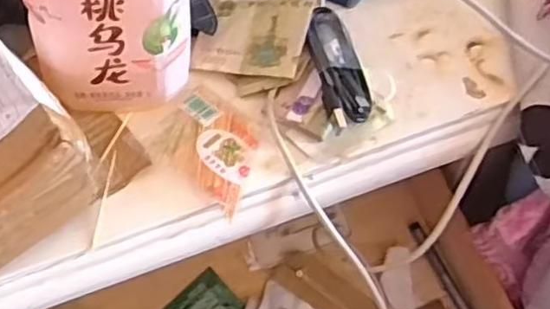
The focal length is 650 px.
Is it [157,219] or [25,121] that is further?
[157,219]

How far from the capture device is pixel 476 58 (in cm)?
44.3

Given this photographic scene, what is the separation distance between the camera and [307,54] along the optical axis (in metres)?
0.408

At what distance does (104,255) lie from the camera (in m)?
0.358

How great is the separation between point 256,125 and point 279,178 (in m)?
0.038

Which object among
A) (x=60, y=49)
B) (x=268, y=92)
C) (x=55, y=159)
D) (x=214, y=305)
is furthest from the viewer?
(x=214, y=305)

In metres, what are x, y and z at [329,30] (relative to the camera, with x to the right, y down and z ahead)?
(0.034, -0.078, 0.419)

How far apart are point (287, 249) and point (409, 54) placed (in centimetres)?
20.4

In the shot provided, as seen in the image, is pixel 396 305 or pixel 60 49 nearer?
pixel 60 49

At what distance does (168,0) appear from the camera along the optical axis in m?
0.326

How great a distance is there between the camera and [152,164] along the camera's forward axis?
1.235 feet

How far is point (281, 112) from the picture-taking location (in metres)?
0.402

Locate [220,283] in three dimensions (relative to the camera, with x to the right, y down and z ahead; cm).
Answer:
(-4.7, 10.9, 55.7)

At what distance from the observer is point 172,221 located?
36.8 cm

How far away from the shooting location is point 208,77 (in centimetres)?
41.6

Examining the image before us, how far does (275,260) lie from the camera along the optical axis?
56.3cm

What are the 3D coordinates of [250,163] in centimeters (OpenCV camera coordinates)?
(-1.5, 0.5, 38.6)

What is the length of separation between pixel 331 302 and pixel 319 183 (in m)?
0.201

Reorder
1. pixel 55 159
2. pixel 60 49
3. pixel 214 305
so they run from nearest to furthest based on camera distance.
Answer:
pixel 55 159, pixel 60 49, pixel 214 305

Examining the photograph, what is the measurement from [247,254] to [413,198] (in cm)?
14.7

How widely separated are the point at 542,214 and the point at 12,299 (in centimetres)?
33.0

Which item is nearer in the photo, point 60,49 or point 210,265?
point 60,49

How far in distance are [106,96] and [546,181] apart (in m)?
0.272
